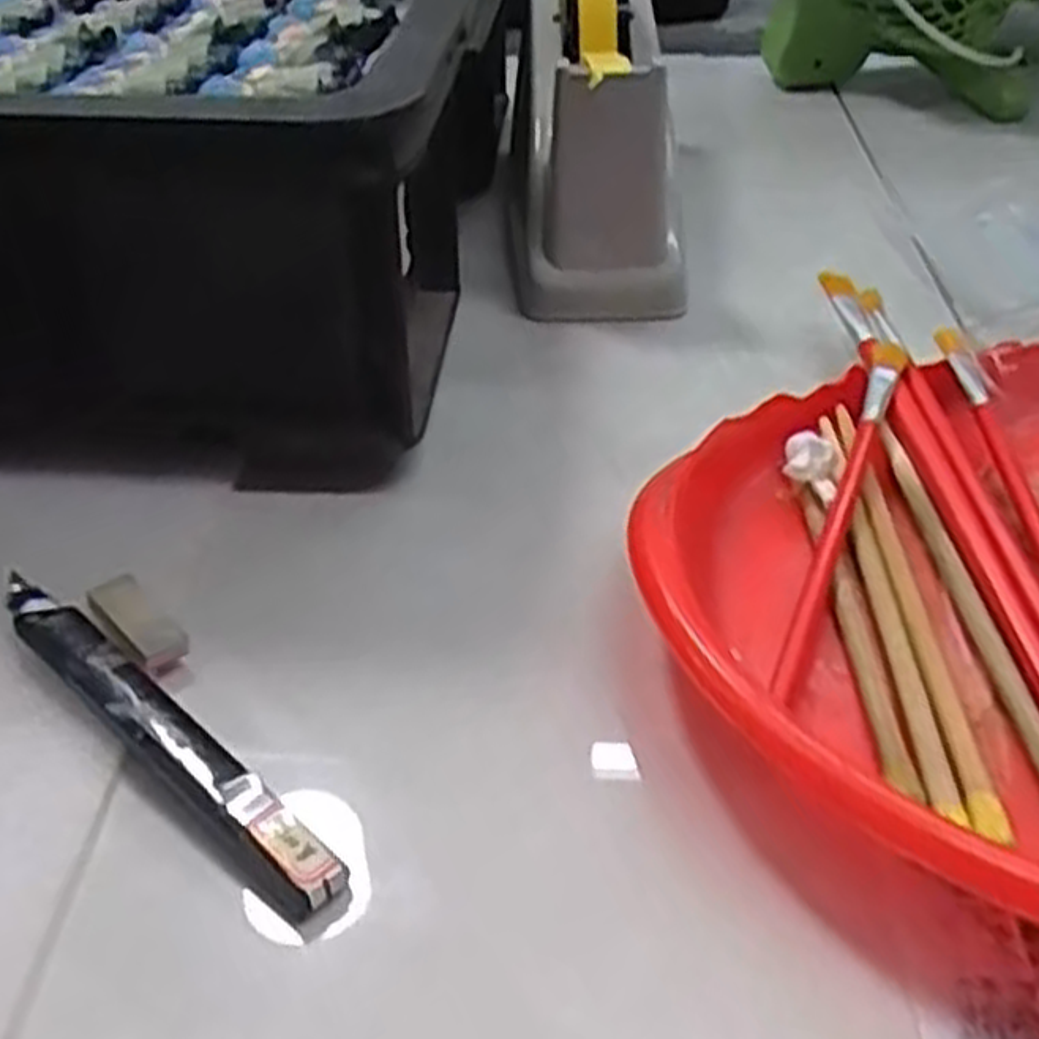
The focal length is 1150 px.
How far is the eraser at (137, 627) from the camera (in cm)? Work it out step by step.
Edge pixels: (95, 585), (179, 673)
True size across the line of sight ≈ 3.4 cm
Size in the image = √((179 − 95)² + (673 − 585)²) = 122 px
Depth = focal length × true size / size in the image = 1150 × 3.4 / 122 = 32.0 cm
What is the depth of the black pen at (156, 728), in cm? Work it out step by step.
Edge pixels: (8, 582), (331, 906)
True size across the line of sight ≈ 11.4 cm
Size in the image = √((331 − 8)² + (906 − 582)²) = 457 px
Depth = focal length × true size / size in the image = 1150 × 11.4 / 457 = 28.7 cm
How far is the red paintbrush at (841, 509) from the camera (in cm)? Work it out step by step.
Edge pixels: (891, 345), (784, 707)
True size across the line of sight ≈ 11.3 cm
Size in the image = √((891 − 784)² + (707 − 345)²) = 377 px
Depth = focal length × true size / size in the image = 1150 × 11.3 / 377 = 34.5 cm
